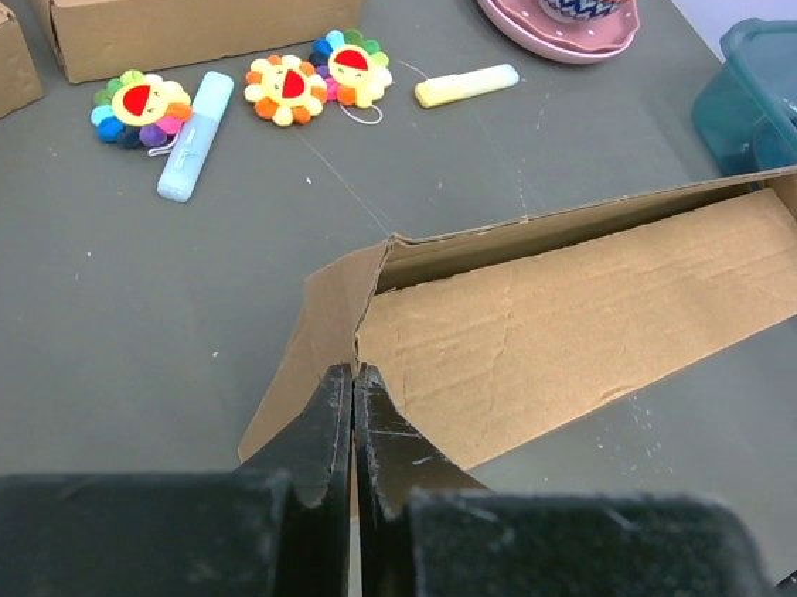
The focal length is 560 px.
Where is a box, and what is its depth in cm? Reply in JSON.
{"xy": [112, 21], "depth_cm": 38.7}
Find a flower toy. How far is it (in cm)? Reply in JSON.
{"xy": [289, 95], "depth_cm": 44.0}
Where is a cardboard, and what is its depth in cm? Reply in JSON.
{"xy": [503, 330], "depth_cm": 20.0}
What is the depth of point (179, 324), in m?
0.355
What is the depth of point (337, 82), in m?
0.468
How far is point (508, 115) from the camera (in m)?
0.528
